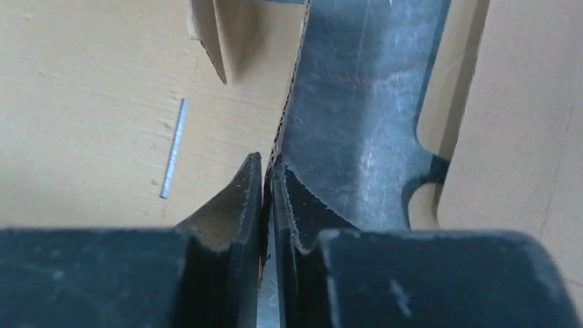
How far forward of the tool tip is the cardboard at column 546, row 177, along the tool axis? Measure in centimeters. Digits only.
1.3

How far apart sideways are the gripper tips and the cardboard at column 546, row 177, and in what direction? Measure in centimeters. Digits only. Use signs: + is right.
13.8

